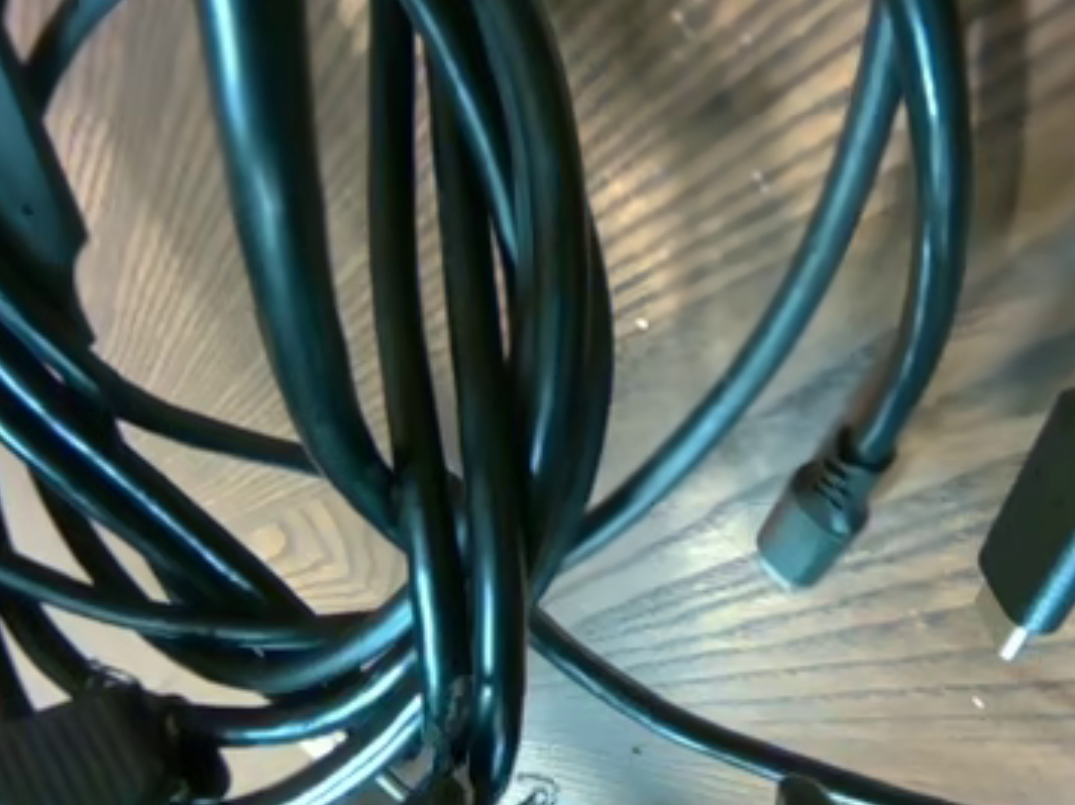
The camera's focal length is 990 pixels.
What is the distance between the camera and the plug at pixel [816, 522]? That's 13.8 centimetres.
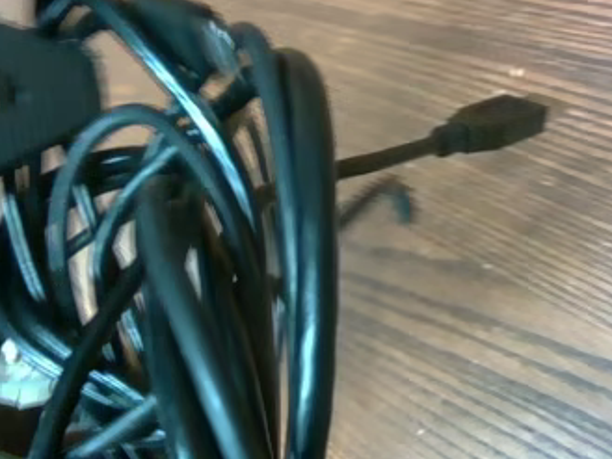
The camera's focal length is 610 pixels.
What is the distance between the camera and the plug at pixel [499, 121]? That's 24.5 centimetres.
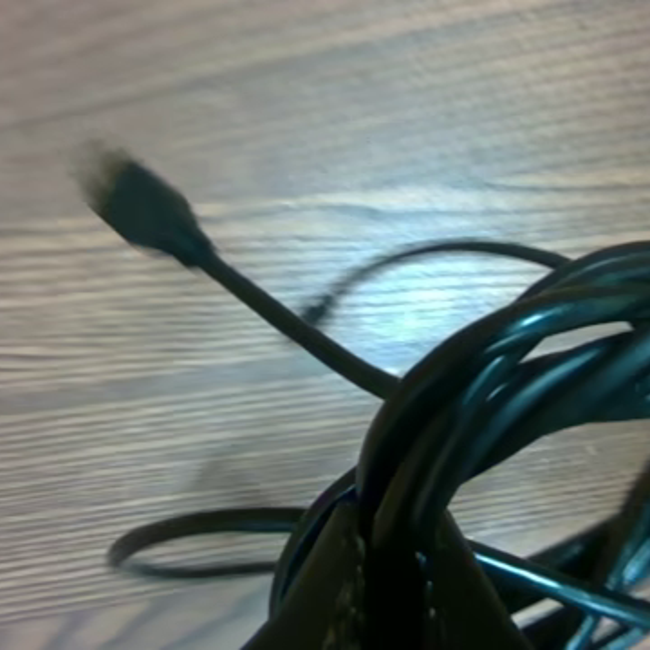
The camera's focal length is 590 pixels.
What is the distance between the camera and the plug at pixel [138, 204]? That's 25.7 centimetres.
